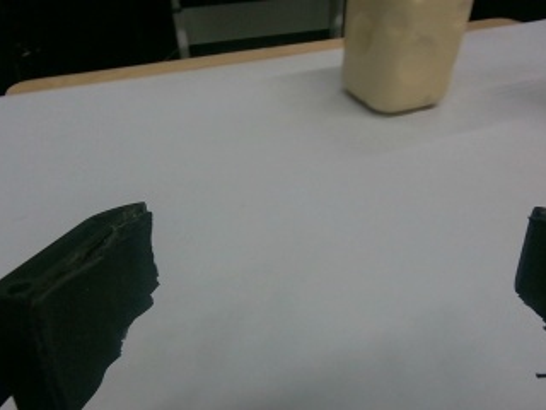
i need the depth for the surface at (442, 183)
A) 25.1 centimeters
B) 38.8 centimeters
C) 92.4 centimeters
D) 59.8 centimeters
A
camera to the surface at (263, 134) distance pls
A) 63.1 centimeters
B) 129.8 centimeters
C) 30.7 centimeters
C
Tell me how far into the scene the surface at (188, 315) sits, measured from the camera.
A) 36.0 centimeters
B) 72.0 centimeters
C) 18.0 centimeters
C
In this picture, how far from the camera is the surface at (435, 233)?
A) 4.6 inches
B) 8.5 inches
B
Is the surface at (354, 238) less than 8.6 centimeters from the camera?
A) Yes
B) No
B
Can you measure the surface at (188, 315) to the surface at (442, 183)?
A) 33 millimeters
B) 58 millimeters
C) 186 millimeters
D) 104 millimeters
C
